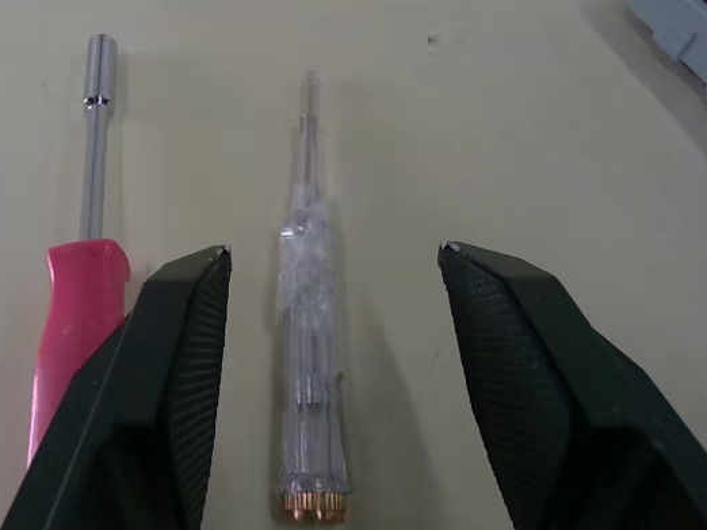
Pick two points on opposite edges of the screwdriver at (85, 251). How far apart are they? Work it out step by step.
True size ~ 1.6 cm
Edge pixels: (55, 248), (125, 255)
Size in the image = sqrt((125 - 55)**2 + (255 - 248)**2) = 70 px
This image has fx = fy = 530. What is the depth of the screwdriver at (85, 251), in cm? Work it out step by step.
Distance = focal length * true size / size in the image = 530 * 1.6 / 70 = 12.1 cm
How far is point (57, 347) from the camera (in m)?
0.111
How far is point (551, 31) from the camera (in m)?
0.177
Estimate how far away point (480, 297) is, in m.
0.089
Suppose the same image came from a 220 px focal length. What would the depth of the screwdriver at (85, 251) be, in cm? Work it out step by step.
Distance = focal length * true size / size in the image = 220 * 1.6 / 70 = 5.0 cm
